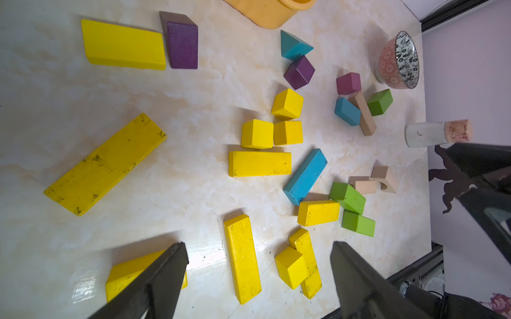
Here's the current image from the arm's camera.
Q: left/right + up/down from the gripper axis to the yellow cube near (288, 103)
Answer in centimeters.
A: right 4.2, up 3.5
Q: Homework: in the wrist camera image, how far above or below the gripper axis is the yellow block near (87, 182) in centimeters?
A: up 0.3
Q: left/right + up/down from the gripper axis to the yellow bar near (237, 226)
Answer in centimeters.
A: left 2.4, down 7.8
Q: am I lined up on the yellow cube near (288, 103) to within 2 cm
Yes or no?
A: No
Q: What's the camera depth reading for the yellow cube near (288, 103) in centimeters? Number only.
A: 24.1
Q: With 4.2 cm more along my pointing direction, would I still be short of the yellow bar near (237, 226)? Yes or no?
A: Yes
